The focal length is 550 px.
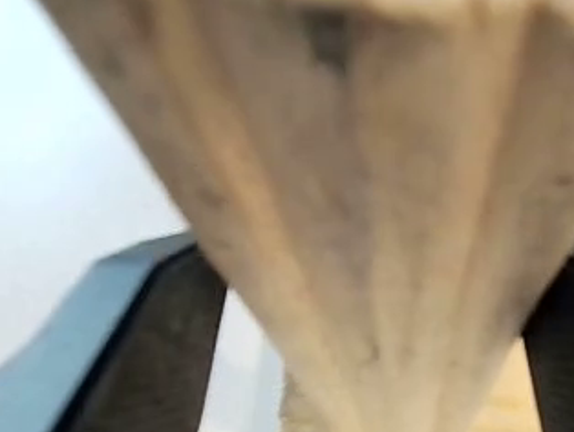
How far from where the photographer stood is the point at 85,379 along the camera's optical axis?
5.9 centimetres

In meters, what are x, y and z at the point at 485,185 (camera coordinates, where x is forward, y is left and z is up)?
(0.055, -0.020, 0.003)

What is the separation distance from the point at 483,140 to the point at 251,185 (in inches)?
0.97

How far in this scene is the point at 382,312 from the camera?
0.078 m

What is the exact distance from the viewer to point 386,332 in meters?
0.083

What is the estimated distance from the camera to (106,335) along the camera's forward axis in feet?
0.207

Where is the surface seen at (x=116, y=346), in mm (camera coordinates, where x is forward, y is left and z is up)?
(62, 18, -14)

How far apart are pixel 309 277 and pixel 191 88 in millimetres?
31

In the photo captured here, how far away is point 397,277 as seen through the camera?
0.069 meters

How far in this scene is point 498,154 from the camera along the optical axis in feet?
0.172

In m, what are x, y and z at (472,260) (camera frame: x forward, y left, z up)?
(0.065, -0.022, -0.005)

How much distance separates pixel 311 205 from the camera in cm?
6.1

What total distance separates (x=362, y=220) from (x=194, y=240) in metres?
0.028

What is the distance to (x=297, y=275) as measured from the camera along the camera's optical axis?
0.074 m

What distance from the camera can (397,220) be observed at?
0.060 meters
